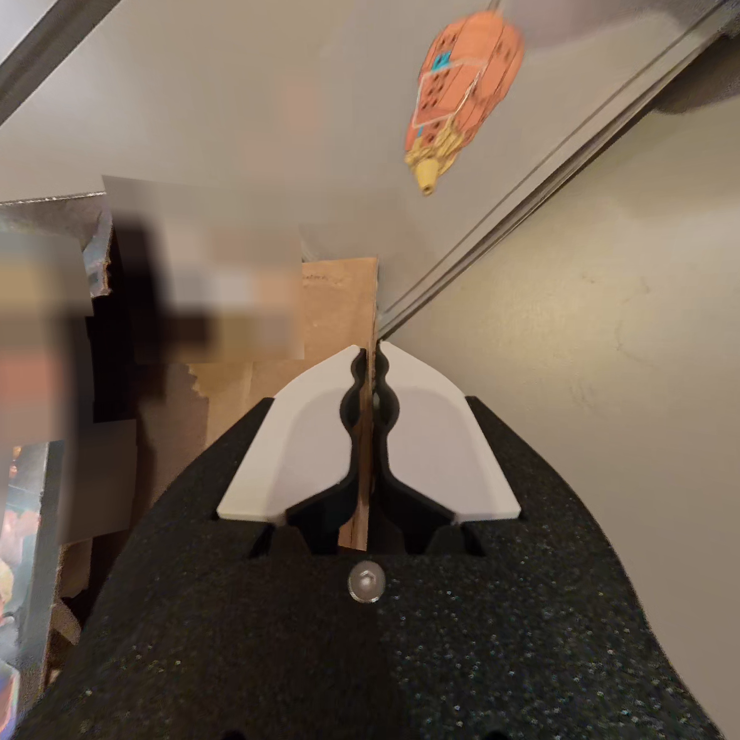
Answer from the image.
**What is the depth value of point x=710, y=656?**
115 millimetres, roughly.

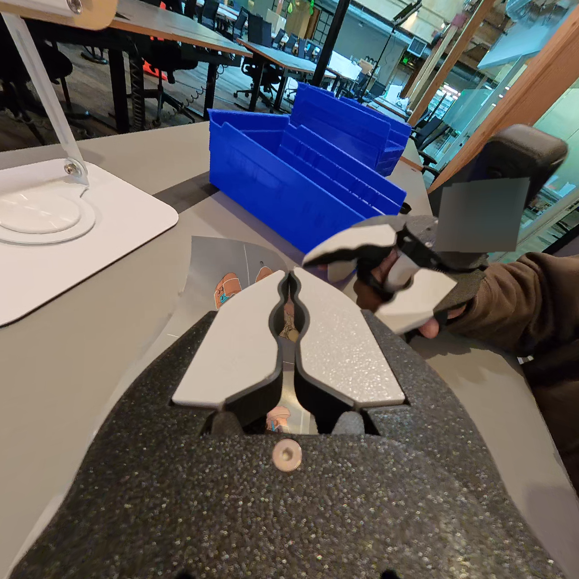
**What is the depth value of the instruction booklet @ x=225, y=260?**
232 millimetres, roughly.

